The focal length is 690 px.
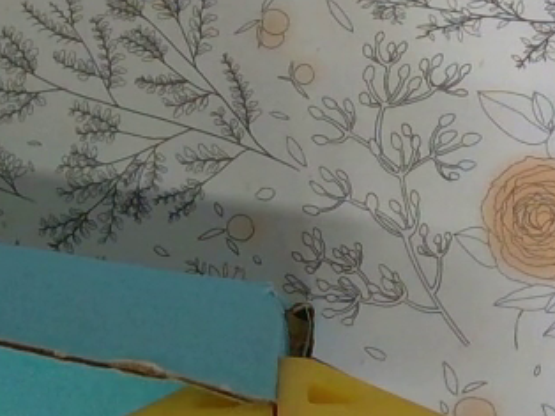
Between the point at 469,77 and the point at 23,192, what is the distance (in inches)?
6.12

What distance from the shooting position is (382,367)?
227 millimetres

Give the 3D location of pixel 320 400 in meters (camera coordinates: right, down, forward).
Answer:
(0.005, 0.022, 0.083)

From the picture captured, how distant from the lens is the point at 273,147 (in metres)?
0.229

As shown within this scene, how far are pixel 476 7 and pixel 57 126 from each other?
14.7 cm

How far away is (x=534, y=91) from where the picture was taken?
22.1 centimetres

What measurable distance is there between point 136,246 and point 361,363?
83mm

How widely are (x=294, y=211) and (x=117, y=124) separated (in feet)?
0.221

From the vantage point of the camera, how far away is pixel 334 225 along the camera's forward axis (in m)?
0.228

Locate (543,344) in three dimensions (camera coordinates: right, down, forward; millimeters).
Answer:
(83, 42, 222)

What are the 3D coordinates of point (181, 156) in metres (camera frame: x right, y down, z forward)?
(-0.033, -0.018, 0.232)

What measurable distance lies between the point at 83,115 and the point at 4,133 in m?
0.030

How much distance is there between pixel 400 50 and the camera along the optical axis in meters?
0.224

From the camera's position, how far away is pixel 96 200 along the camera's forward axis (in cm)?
23.5

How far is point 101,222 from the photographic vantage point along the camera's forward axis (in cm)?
23.6

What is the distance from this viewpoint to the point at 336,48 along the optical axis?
0.743 feet

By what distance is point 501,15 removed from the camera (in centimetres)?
22.1

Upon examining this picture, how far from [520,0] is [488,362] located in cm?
11.6
